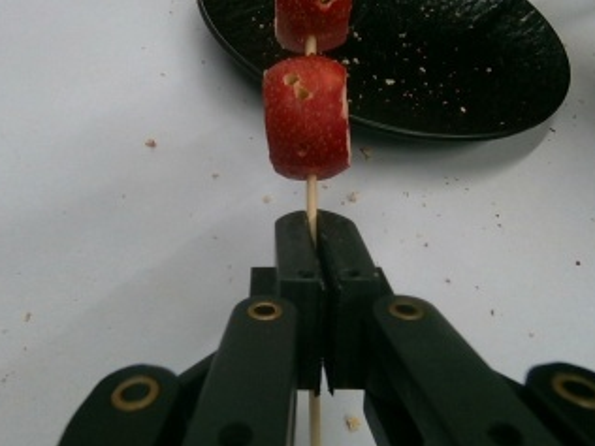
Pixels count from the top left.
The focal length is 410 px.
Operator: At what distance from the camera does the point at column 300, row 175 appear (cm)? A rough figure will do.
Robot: 10 cm
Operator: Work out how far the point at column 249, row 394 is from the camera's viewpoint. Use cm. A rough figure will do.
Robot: 5 cm
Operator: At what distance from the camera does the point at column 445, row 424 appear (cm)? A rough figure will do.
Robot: 5 cm
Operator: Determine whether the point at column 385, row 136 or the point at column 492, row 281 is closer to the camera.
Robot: The point at column 492, row 281
